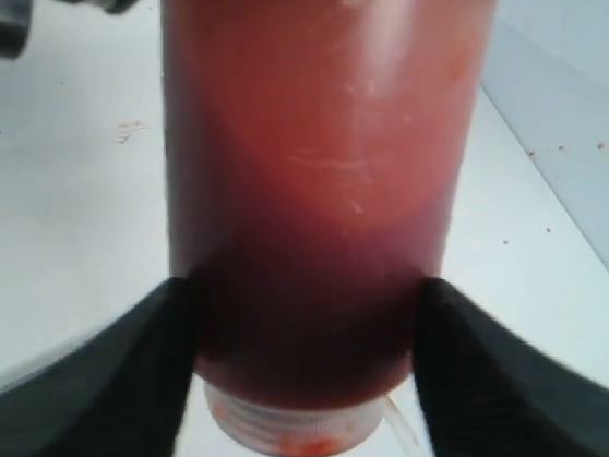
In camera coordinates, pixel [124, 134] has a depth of 35.0 centimeters.
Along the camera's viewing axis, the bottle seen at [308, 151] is 9.0 centimeters out.
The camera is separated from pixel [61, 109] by 34.1 centimeters.
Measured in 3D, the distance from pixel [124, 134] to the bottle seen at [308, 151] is 29.0 centimeters.
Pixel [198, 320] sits 11.5 centimeters from the camera.
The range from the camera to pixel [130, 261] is 31.8 centimeters.
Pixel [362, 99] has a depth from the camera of 8.7 centimeters.
